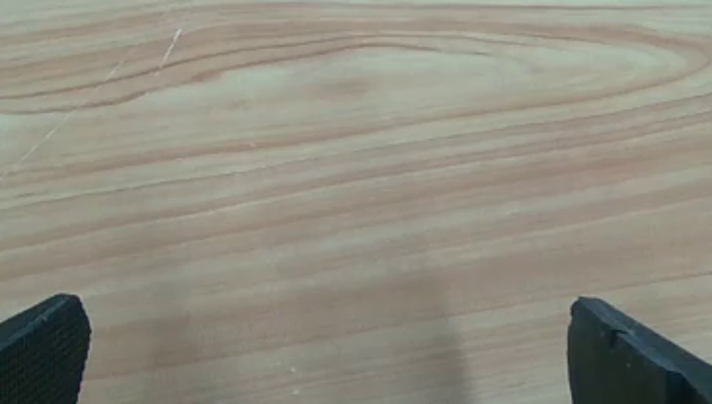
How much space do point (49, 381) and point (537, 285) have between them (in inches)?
4.84

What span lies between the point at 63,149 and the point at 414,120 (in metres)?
0.09

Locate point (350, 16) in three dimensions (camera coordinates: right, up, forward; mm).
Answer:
(-2, 52, 237)

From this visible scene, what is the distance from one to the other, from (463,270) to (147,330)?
7.7cm

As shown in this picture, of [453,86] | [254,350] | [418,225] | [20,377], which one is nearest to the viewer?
[20,377]

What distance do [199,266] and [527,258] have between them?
0.269ft

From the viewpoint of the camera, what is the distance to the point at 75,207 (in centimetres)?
19.9

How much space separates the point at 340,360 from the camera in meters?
0.19

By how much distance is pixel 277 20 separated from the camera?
23.2cm

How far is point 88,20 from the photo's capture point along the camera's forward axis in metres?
0.22

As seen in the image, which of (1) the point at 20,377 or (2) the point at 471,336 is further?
(2) the point at 471,336

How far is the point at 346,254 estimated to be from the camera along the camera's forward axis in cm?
20.6

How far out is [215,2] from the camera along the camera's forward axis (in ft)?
0.76

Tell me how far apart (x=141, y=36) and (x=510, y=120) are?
10.2 centimetres

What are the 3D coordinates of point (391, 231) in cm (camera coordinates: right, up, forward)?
(0.9, -0.7, 21.1)

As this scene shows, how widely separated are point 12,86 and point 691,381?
0.569 ft

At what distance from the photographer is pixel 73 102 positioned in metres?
0.21

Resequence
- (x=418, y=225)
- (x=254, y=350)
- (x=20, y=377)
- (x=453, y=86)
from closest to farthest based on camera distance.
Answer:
1. (x=20, y=377)
2. (x=254, y=350)
3. (x=418, y=225)
4. (x=453, y=86)

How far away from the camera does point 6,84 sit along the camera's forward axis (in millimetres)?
209

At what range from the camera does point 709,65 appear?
253 mm

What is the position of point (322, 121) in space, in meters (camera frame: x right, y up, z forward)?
(-0.009, 0.021, 0.220)

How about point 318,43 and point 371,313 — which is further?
point 318,43

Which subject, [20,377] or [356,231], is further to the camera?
[356,231]
